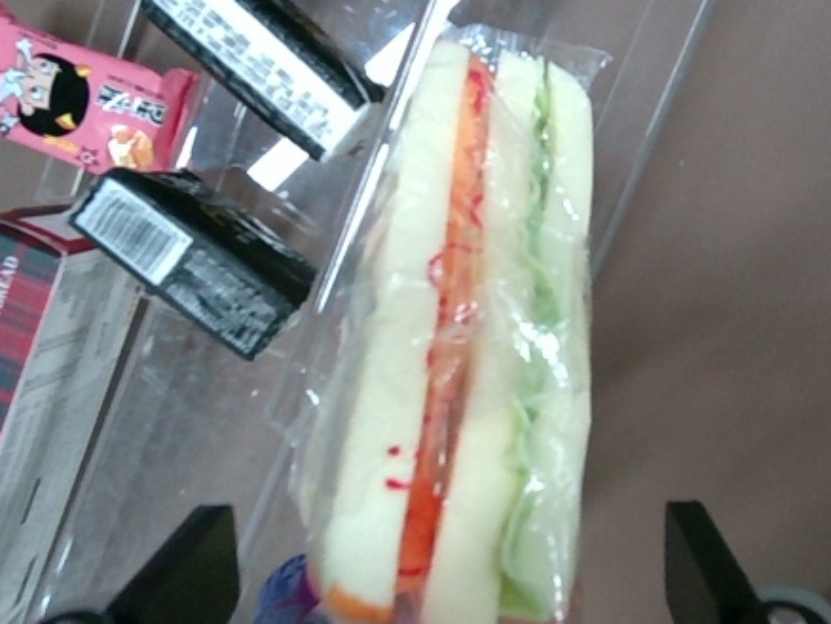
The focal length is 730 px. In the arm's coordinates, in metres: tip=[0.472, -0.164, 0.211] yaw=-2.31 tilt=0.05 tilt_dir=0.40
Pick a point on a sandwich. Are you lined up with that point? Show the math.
Sandwich: pixel (467, 370)
Spot straight below the gripper: (457, 510)
Gap right in the image ≈ 0.004 m
Gap up in the image ≈ 0.034 m
Image right, in the arm's axes = (cos(yaw), sin(yaw)) = (cos(-2.31), sin(-2.31)) = (-0.674, -0.739)
Image up, in the arm's axes = (-sin(yaw), cos(yaw)) = (0.739, -0.674)
Move = gap right × image right + gap up × image up = 0.004 × (-0.674, -0.739) + 0.034 × (0.739, -0.674) = (0.022, -0.026) m
Target = tip + move = (0.472, -0.164) + (0.022, -0.026) = (0.494, -0.190) m
Distance to move = √(0.022² + (-0.026)²) = 0.034 m
Lined up (within 0.02 m)? 0.034 ≥ 0.02, so no
